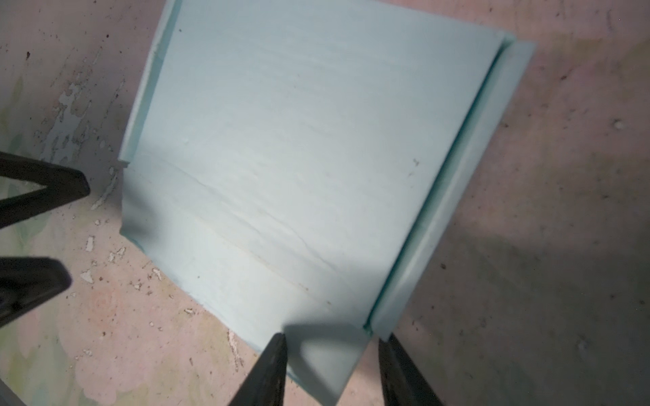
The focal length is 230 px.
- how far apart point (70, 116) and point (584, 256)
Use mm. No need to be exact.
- 373 millimetres
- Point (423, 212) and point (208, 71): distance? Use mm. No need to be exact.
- 113 millimetres
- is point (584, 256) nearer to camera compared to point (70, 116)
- yes
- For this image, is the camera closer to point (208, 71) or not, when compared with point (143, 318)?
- yes
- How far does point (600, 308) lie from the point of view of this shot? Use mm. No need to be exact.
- 96 millimetres
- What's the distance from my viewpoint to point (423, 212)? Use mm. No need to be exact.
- 79 millimetres
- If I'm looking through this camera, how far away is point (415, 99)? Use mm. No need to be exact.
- 78 millimetres
